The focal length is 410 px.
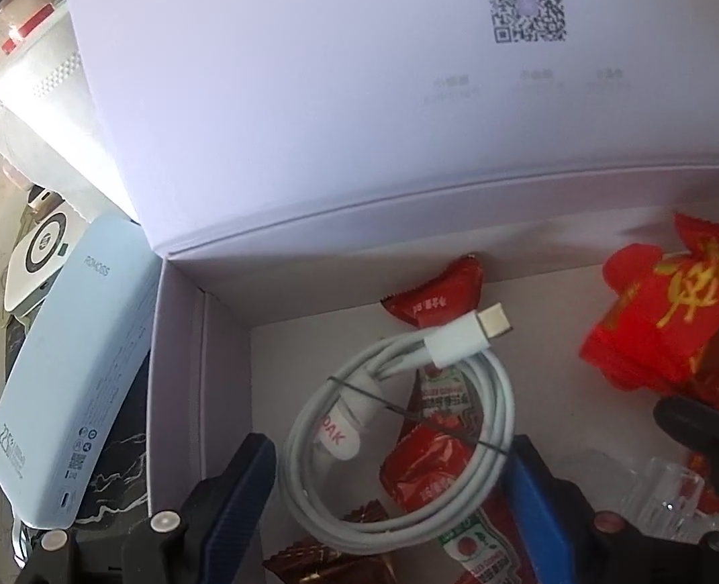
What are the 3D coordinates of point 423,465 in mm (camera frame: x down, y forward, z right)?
(50, 110, 18)

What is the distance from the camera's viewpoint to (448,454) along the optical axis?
0.353ft

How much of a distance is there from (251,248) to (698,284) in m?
0.121

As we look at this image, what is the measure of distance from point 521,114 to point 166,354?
113 millimetres

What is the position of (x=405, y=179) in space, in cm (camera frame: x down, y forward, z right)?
(-2.9, 10.3, 1.1)

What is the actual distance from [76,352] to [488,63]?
18.3 cm

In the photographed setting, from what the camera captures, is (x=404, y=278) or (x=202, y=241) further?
(x=404, y=278)

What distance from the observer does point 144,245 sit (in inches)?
6.45

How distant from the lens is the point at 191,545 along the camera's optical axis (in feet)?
0.210

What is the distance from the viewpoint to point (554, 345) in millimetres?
132

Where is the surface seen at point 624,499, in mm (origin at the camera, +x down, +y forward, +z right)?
(67, 102, 87)

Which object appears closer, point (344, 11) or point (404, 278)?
point (344, 11)

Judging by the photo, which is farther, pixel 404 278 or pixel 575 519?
pixel 404 278

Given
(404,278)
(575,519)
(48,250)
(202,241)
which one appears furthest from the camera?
(48,250)

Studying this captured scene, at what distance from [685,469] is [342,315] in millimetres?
139

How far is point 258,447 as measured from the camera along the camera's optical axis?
0.331 ft

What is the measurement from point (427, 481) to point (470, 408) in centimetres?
2.5

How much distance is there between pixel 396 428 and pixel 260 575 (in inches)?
2.82

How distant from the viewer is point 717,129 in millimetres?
82

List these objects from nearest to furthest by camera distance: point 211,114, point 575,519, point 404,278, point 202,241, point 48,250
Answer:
point 575,519
point 211,114
point 202,241
point 404,278
point 48,250

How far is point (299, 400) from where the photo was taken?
143 mm

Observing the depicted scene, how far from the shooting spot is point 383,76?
87mm

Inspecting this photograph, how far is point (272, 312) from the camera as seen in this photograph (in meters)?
0.152
